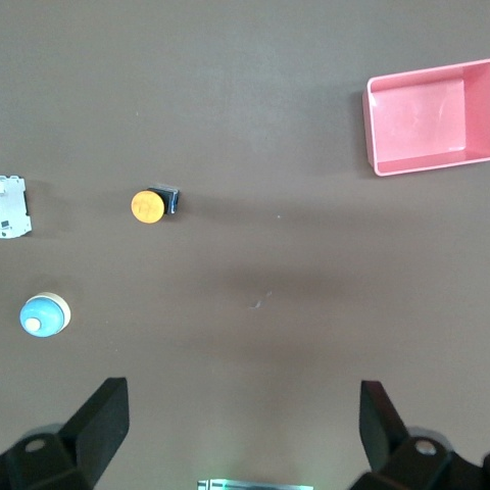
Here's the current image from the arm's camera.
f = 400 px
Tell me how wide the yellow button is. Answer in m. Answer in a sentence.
A gripper closing on the yellow button needs an opening of about 0.039 metres.
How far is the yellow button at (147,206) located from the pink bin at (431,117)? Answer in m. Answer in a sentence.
As the crow flies, the yellow button at (147,206) to the pink bin at (431,117) is 0.372 metres.
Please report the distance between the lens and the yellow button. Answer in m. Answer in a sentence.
The camera sees the yellow button at a depth of 0.462 metres.
